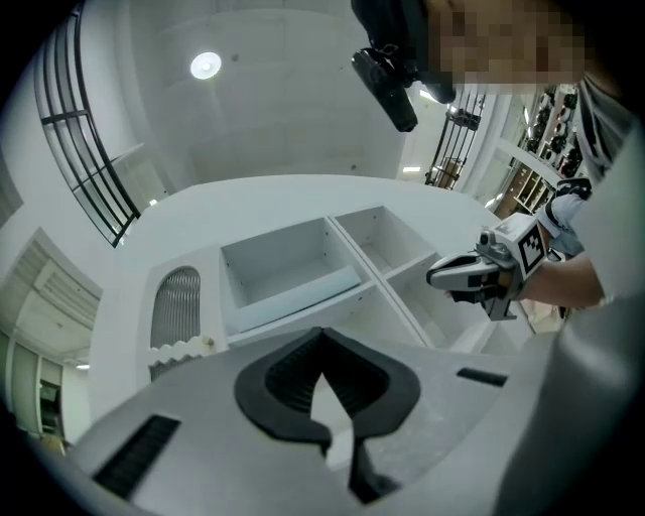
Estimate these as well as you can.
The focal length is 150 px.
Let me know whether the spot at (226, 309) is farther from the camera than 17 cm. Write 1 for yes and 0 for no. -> 1
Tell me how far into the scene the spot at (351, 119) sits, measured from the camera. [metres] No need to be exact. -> Around 3.09 m.
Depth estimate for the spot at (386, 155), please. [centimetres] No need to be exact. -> Around 402 cm.
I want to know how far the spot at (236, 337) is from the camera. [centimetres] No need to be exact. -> Around 29 cm.
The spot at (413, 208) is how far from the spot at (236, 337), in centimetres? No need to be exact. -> Around 144 cm.
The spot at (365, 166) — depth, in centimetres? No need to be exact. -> Around 433 cm.
